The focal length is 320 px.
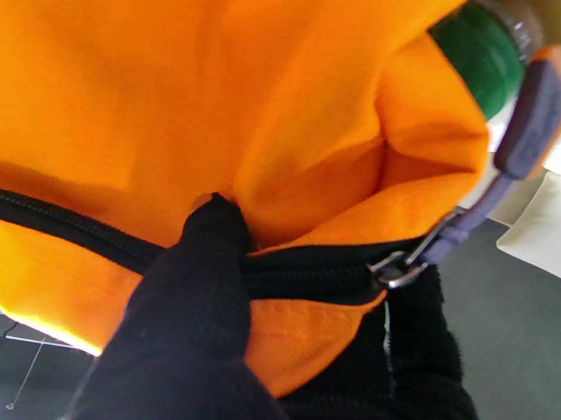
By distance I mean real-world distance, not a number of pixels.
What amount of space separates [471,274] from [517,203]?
14.2 cm

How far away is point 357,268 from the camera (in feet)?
0.286

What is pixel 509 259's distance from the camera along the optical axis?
0.504 metres

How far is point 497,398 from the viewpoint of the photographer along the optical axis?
427 mm

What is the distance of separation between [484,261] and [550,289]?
91mm

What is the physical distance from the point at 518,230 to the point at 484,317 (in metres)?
0.151

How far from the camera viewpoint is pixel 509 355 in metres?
0.444

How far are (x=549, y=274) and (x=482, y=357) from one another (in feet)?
0.511

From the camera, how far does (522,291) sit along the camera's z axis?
1.554 ft

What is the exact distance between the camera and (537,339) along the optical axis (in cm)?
43.7

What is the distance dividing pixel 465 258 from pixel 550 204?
0.478 ft

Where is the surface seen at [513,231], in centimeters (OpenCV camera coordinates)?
(37.5, 3.5, 51.6)

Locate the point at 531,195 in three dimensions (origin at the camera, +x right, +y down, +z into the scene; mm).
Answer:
(409, -24, 527)

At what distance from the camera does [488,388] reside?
437 mm

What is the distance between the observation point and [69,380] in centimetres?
283.0

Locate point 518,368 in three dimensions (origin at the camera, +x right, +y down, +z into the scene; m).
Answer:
(0.326, 0.219, 0.431)

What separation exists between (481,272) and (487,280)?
0.015 meters

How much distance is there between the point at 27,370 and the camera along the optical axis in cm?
268.7
